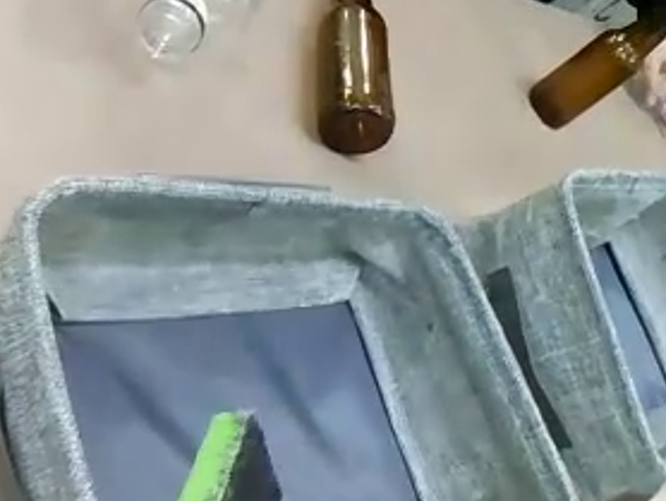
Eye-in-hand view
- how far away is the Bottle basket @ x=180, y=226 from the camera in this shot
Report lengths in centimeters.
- Around 43.1 centimeters.
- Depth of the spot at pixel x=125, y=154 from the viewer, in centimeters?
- Around 49.2 centimeters.
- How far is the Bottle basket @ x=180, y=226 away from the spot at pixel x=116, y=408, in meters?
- Around 0.095 meters.
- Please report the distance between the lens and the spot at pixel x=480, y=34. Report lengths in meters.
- Around 0.853 meters.
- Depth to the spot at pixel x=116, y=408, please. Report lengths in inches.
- Around 16.0 inches.
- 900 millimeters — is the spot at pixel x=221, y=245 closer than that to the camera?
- Yep.
